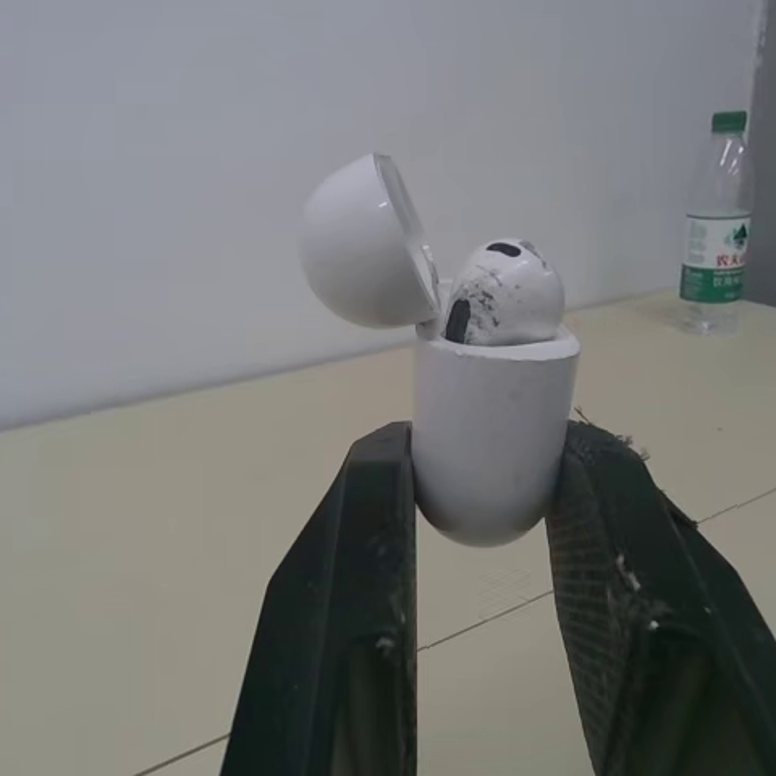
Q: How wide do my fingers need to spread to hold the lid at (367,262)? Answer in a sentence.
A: It's about 1.5 cm across.
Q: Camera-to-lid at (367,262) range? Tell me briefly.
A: 7.0 cm, roughly.
